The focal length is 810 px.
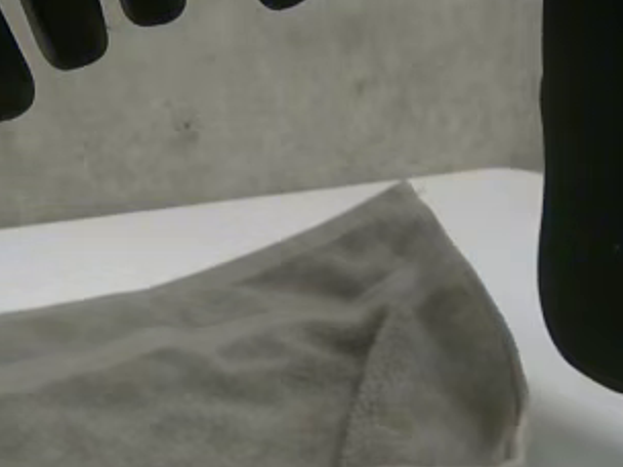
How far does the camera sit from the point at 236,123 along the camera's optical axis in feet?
2.57

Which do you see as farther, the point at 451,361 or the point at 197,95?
the point at 197,95

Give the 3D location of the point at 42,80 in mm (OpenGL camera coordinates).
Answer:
(-227, 129, -668)

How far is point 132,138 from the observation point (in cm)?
72.8

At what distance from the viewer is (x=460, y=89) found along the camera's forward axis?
36.58 inches

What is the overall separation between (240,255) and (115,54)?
21.5cm

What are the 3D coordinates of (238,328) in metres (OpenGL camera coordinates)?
(-0.043, -0.056, -0.476)

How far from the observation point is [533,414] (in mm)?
422

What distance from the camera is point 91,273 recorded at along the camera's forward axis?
0.58 metres

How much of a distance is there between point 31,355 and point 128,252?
196 millimetres

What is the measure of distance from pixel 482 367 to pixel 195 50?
434mm

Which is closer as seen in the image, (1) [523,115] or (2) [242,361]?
(2) [242,361]

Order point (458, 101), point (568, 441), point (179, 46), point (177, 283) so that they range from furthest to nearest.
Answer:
1. point (458, 101)
2. point (179, 46)
3. point (177, 283)
4. point (568, 441)

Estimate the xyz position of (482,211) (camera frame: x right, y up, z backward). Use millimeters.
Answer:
(171, 22, -813)

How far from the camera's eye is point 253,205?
0.78 m

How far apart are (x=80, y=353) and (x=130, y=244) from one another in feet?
0.71

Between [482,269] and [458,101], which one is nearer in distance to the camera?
[482,269]

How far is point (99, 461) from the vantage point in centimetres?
35.1

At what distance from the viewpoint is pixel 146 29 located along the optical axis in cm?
70.5

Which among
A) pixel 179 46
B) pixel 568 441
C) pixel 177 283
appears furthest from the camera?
pixel 179 46

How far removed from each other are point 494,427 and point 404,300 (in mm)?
134

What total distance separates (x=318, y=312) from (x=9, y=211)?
1.078ft

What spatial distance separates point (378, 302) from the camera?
20.39 inches
